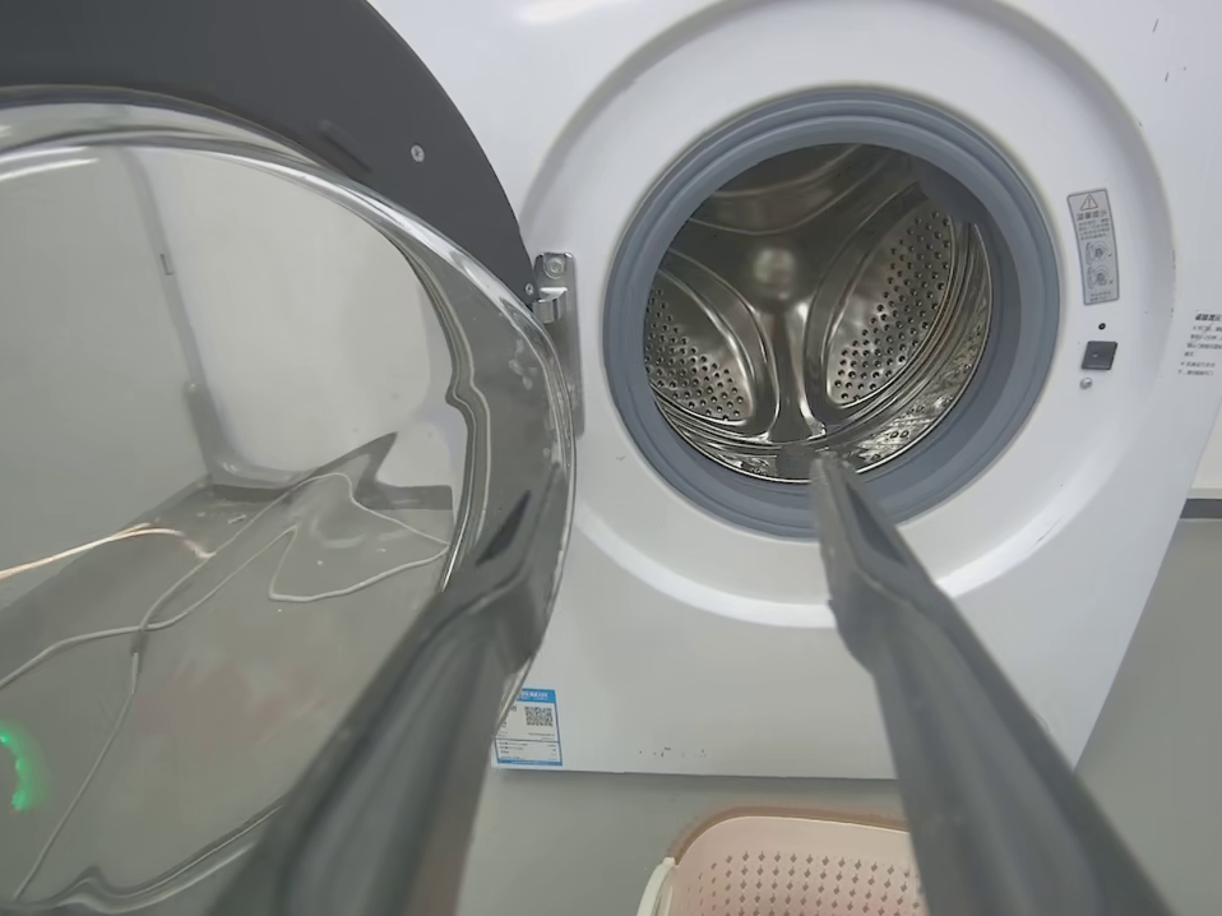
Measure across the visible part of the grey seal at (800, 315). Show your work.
Actual size: about 33.7 cm
Edge pixels: (603, 350), (1056, 270)
Size in the image = sqrt((1056 - 603)^2 + (350 - 270)^2) = 460 px
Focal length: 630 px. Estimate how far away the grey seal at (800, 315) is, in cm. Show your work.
Depth = focal length * actual size / size in the image = 630 * 33.7 / 460 = 46.2 cm
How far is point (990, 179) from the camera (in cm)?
42.4
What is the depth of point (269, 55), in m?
0.234
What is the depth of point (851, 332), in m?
0.849
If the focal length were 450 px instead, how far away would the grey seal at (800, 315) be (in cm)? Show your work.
Depth = focal length * actual size / size in the image = 450 * 33.7 / 460 = 33.0 cm
